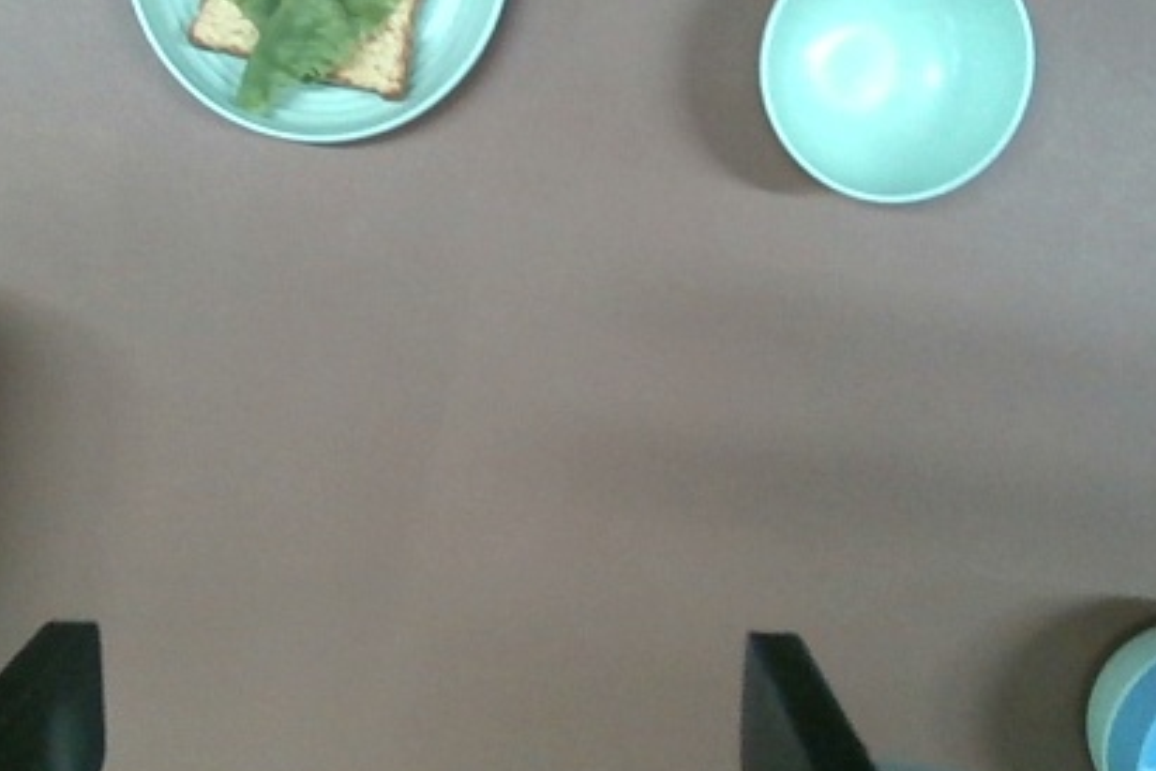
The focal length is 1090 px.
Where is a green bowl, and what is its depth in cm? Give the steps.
Location: (898, 35)
Opposite edges: (760, 63), (1033, 63)
Apparent size = 1033 - 760 = 273 px
Real size ≈ 13.4 cm
Depth = focal length × real size / apparent size = 1090 × 13.4 / 273 = 53.5 cm
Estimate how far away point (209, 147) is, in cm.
59.6
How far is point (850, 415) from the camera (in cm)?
61.3
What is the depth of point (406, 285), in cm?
60.5
